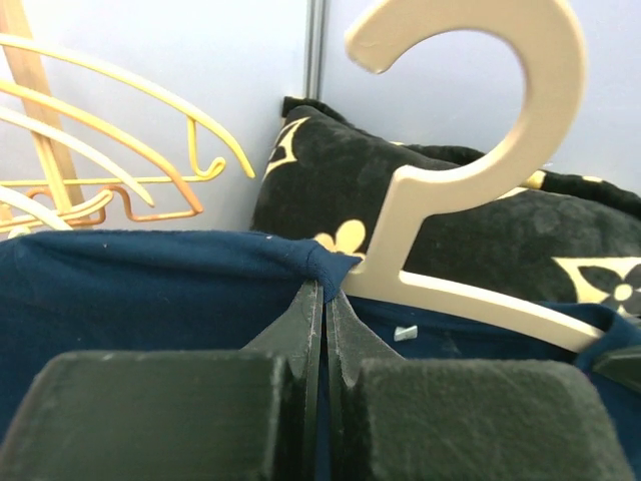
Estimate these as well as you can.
If you measured from the camera, how much farther would the point at (2, 315) be than the point at (542, 68)? Tell me briefly.

The gap is 5.6 cm.

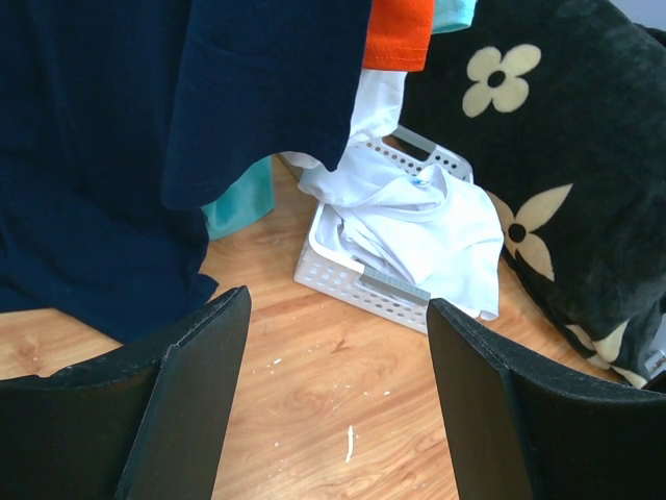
If you measured from the camera, how much farther would the point at (92, 182) be than the point at (424, 57)? Tell me briefly.

The gap is 11.2 cm.

